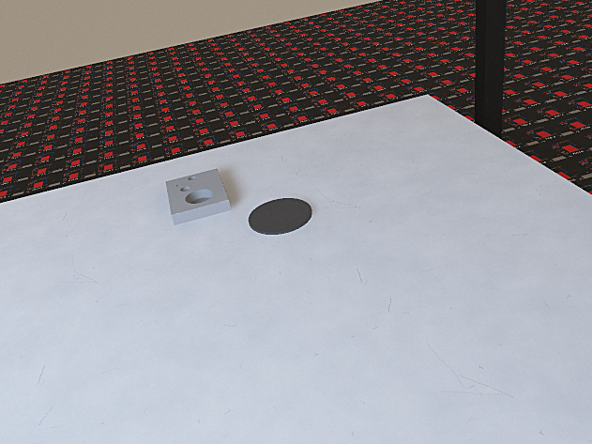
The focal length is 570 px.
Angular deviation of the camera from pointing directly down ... 59°
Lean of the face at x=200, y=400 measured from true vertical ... 90°
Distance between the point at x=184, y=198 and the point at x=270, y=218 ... 6 inches
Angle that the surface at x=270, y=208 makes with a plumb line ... 90°
